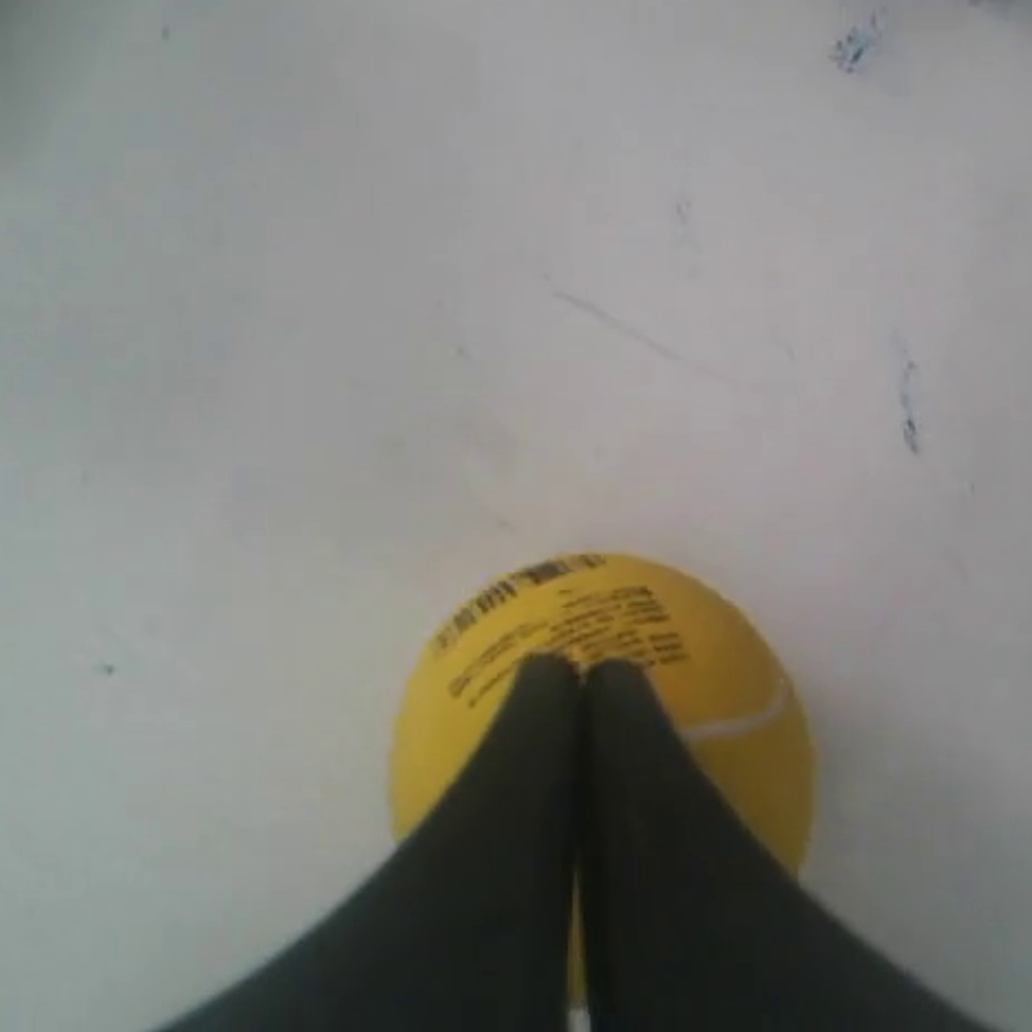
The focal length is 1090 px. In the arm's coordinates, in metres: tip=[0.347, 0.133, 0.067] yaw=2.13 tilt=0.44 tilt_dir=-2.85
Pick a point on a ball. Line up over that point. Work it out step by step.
Ball: pixel (588, 606)
Going straight down, the gripper lands at: (526, 669)
Offset right in the image ≈ 0.003 m
Offset up in the image ≈ 0.015 m
Image right, in the arm's axes = (cos(yaw), sin(yaw)) = (cos(2.13), sin(2.13)) = (-0.531, 0.848)
Image up, in the arm's axes = (-sin(yaw), cos(yaw)) = (-0.848, -0.531)
Move = offset right * image right + offset up * image up = 0.003 * (-0.531, 0.848) + 0.015 * (-0.848, -0.531) = (-0.014, -0.005) m
New position = tip + move = (0.347, 0.133) + (-0.014, -0.005) = (0.333, 0.128) m
Length of the move = sqrt((-0.014)^2 + (-0.005)^2) = 0.015 m
Lined up before moving (within 0.02 m)? 0.015 < 0.02, so yes
